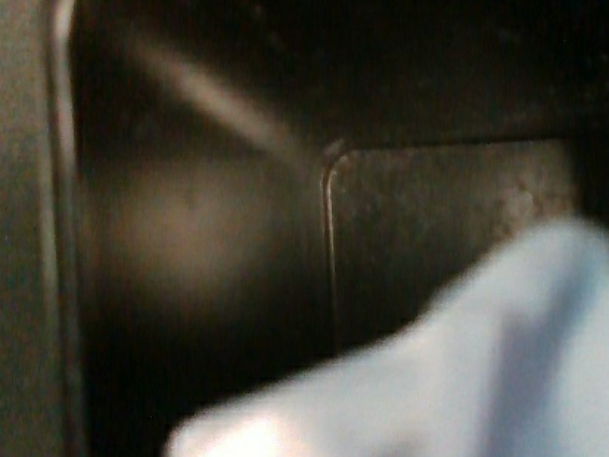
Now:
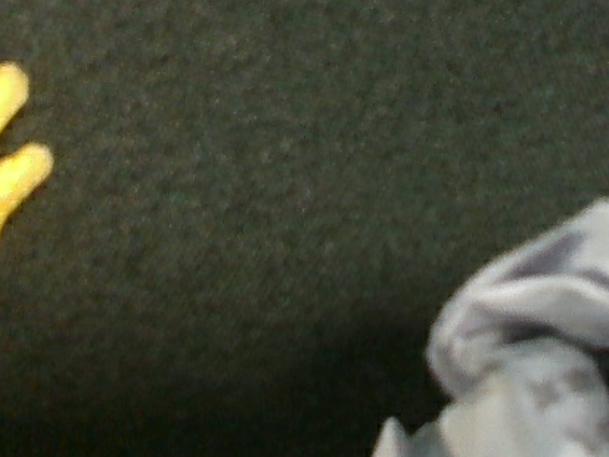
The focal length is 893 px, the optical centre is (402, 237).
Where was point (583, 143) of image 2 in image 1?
out of view
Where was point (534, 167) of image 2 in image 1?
out of view
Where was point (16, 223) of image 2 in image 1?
out of view
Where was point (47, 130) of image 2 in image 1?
out of view
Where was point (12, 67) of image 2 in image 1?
out of view
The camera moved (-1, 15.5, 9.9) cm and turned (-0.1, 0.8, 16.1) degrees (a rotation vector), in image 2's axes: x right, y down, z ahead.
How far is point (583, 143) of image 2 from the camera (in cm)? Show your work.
Match in image 1: out of view, so can't triangulate
Depth by eye ≈ 8.8 cm
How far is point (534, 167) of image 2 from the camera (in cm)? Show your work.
Match in image 1: out of view, so can't triangulate
Depth by eye ≈ 8.8 cm
